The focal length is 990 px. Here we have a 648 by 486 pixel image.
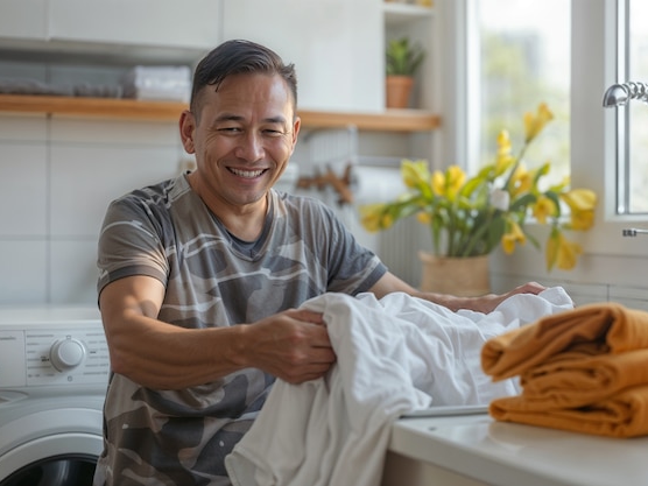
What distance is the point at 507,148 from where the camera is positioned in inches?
94.7

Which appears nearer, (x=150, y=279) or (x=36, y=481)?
(x=150, y=279)

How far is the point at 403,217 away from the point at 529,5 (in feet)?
2.12

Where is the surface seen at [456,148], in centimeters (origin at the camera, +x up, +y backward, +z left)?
(27, -285, -38)

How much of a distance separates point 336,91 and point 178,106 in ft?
1.43

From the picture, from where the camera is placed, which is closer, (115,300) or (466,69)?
(115,300)

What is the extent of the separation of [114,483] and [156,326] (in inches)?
14.4

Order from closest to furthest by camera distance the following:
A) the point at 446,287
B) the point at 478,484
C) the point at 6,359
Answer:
the point at 478,484 → the point at 6,359 → the point at 446,287

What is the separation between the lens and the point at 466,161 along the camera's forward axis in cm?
284

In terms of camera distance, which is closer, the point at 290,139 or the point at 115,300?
the point at 115,300

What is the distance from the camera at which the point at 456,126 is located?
2.85m

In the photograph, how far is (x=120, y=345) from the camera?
1.40 meters

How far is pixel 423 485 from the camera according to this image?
1.06 metres

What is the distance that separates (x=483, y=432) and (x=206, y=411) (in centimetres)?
65

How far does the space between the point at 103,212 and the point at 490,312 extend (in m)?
1.48

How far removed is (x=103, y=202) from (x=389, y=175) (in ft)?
2.58

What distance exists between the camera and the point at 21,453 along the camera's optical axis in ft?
6.79

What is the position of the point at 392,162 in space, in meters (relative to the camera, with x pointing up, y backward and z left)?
(0.24, -2.98, -0.21)

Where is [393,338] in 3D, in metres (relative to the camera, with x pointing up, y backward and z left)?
(-0.11, -1.15, -0.08)

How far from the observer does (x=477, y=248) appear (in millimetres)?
2524

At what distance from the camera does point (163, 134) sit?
8.93 ft

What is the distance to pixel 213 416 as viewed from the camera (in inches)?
61.7

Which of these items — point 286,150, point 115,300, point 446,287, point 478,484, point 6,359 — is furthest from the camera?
point 446,287
